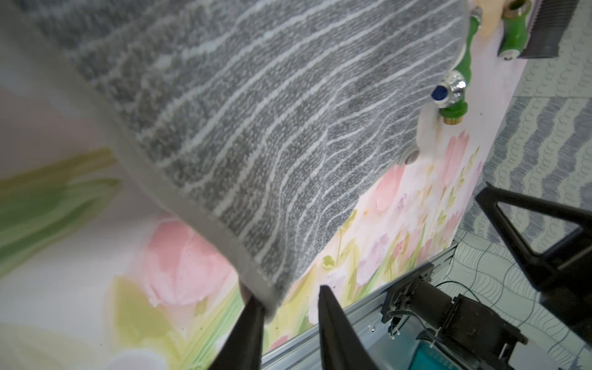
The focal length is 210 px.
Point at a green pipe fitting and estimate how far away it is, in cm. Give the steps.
Location: (516, 34)
Edges: (504, 28), (527, 31)
Apparent span = sqrt((527 - 504)**2 + (31 - 28)**2) = 23 px
Actual span ~ 3.4 cm
Depth = focal length * actual span / apparent span = 210 * 3.4 / 23 = 31.0 cm
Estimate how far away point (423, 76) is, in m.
0.166
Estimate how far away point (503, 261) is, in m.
0.553
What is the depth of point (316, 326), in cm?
25.0
